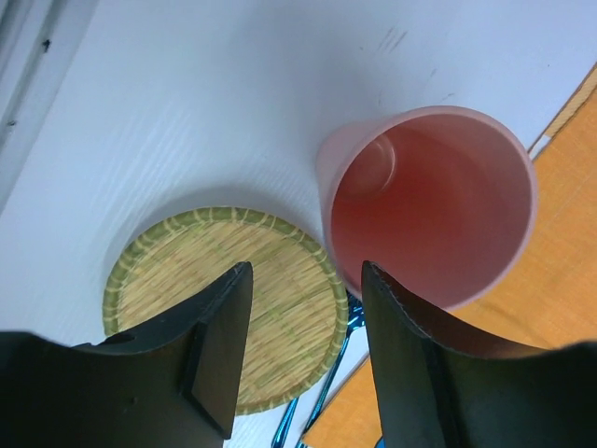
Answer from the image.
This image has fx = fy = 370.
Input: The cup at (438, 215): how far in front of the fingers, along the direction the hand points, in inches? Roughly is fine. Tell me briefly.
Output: The approach depth from the fingertips to the cup at (438, 215) is about 2 inches.
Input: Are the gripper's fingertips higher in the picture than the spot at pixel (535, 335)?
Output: Yes.
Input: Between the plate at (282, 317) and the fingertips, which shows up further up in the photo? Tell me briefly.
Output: In the photo, the fingertips appear further up.
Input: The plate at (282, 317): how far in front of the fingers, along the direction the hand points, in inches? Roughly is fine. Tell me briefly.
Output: The approach depth from the fingertips to the plate at (282, 317) is about 2 inches.
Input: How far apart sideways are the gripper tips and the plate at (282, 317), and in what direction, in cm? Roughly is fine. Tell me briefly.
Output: Taken left-right from the claw, the plate at (282, 317) is located 2 centimeters left.
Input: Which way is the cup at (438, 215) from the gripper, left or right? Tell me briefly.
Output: To reach the cup at (438, 215), the hand has to go right.
